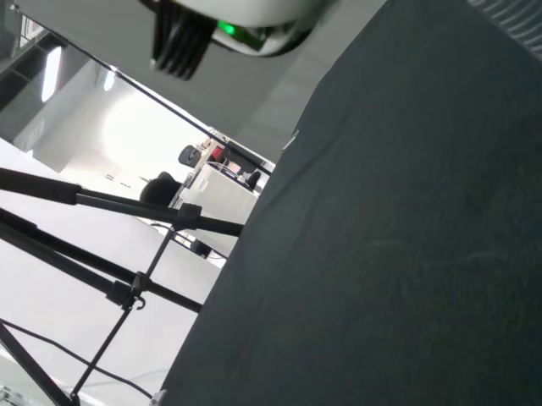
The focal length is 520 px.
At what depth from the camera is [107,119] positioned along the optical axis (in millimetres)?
7684

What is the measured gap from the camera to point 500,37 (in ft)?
1.010

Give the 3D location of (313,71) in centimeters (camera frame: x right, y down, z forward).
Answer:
(14.9, -49.0, 191.3)

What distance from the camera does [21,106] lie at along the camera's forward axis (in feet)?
22.417

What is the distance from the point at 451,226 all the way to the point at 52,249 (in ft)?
2.808

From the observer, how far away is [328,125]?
0.609 m

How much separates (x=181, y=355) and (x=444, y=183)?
16.35 inches

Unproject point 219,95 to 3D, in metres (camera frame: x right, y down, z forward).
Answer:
(-0.221, -0.449, 2.130)

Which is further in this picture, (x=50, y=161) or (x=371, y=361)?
(x=50, y=161)

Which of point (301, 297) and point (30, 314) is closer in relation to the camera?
point (301, 297)

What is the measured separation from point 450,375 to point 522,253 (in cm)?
4.8

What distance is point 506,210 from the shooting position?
203 millimetres

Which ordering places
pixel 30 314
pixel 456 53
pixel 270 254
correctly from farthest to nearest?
1. pixel 30 314
2. pixel 270 254
3. pixel 456 53

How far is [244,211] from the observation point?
2.733 m

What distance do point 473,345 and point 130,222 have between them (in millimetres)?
2383

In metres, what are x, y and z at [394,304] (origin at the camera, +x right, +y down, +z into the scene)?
(0.055, 0.046, 0.236)

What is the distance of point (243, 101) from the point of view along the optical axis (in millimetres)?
2126

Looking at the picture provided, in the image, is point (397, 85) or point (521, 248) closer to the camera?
point (521, 248)

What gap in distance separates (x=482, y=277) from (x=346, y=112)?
15.33 inches

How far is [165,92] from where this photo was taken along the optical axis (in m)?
2.192

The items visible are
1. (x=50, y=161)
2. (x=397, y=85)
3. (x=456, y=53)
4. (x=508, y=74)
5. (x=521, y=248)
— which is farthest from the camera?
(x=50, y=161)

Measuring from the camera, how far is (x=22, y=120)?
690.3 centimetres

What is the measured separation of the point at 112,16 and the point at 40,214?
921 millimetres
